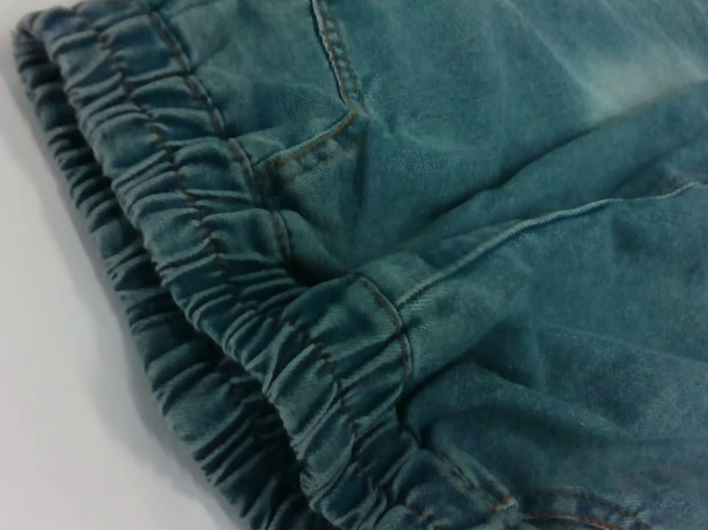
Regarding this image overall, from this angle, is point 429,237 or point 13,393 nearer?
point 13,393

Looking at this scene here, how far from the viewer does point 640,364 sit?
0.909 ft

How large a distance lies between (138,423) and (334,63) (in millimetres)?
152

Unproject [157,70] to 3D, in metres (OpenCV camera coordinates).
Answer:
(-0.062, -0.061, 0.225)

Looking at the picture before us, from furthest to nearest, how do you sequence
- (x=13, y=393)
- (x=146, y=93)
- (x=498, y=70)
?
1. (x=498, y=70)
2. (x=146, y=93)
3. (x=13, y=393)

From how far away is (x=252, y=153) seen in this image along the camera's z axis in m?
0.229

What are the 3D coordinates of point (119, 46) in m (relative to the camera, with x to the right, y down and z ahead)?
(-0.072, -0.068, 0.222)

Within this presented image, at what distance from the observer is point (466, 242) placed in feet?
0.820

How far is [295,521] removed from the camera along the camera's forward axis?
19.9 centimetres

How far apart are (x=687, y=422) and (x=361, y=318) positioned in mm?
147

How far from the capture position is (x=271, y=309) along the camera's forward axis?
0.211 metres

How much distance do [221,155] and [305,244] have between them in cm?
3.8

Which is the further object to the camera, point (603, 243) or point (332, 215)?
point (603, 243)

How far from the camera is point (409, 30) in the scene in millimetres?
304

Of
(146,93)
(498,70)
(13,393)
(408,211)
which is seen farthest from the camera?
(498,70)

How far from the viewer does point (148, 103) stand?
0.220 meters

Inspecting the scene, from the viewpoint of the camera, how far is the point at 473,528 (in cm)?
20.3

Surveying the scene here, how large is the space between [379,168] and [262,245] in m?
0.061

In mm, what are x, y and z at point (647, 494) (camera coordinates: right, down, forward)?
(104, 81, 255)

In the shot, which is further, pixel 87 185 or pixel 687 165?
pixel 687 165

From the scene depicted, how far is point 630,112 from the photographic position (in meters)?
0.354

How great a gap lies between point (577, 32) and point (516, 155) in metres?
0.116

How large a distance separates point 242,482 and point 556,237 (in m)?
0.152
